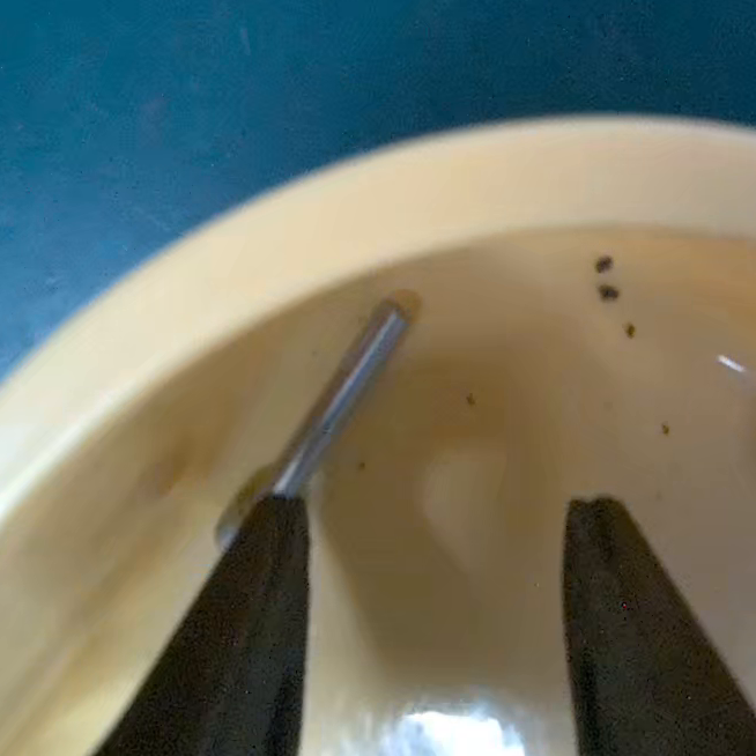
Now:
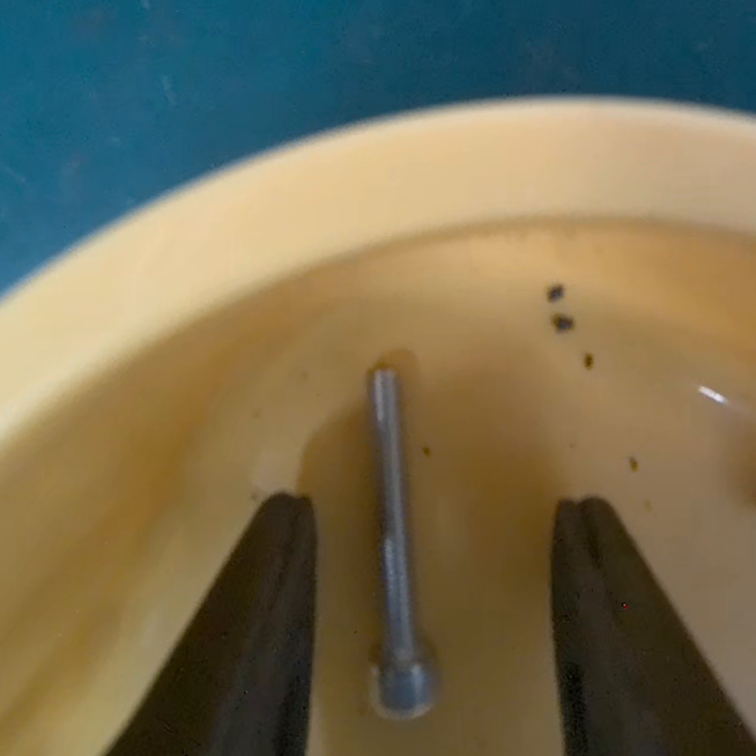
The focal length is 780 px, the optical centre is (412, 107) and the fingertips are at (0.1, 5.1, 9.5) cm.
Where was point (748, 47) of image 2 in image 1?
out of view
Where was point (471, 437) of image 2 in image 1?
[511, 395]
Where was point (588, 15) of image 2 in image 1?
out of view
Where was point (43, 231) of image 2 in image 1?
[124, 166]
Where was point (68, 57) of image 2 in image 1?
[153, 2]
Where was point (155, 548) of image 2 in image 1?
[216, 459]
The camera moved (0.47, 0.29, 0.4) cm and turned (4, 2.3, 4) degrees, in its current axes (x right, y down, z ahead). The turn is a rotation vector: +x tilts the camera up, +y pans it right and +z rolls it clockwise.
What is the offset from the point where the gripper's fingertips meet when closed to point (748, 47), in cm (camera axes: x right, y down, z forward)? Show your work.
Match in image 1: out of view, so can't triangulate
Depth by eye ≈ 11.0 cm
Right of the camera = (x − centre x) × depth ÷ focal length = (748 − 412) × 11.0 ÷ 780 = 4.7 cm
Down from the camera = (y − centre y) × depth ÷ focal length = (47 − 107) × 11.0 ÷ 780 = -0.8 cm
From the fingertips = (right, down, depth) − fingertips = (4.7, -0.8, 11.0) − (0.1, 5.1, 9.5) = (4.6, -5.9, 1.5) cm
Would closing now pinch that exact spot? no
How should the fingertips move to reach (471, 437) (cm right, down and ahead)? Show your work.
Match in image 1: (511, 395)
Lens distortion: small
Without the rotation = (511, 395) rotated by (-4, -2.3, -4) degrees = (504, 450)
Disparity in x = 504 − 471 = 33 px
Pixels from centre = 504 − 412 = 92 px
Depth = (focal length × move right − pixels from centre × move ahead) ÷ disparity = (780 × 0.47 − 92 × 0.4) ÷ 33 = (366.6 − 36.8) ÷ 33 = 329.8 ÷ 33 = 10.0 cm
Right of the camera ≈ 0.7 cm
Down from the camera ≈ 4.0 cm
From the fingertips = (right, down, depth) − fingertips = (0.7, 4.0, 10.0) − (0.1, 5.1, 9.5) = (0.6, -1.1, 0.5) cm
Would closing now pinch that exact spot? maybe
